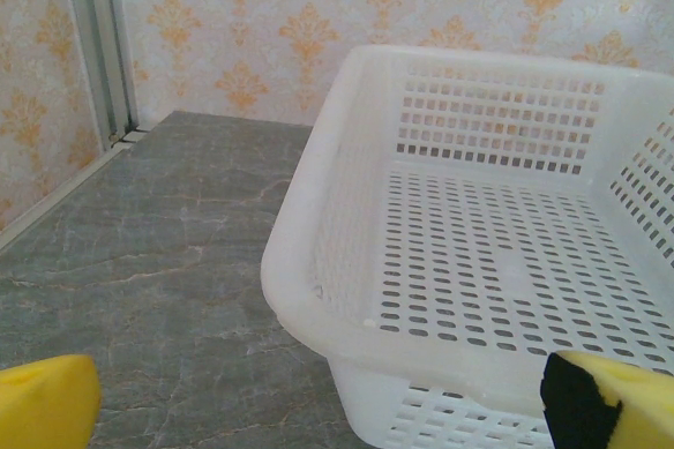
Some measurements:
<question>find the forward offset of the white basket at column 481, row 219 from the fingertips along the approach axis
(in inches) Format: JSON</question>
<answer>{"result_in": 9.6}</answer>
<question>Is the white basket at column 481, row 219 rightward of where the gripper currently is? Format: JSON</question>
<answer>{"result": true}</answer>
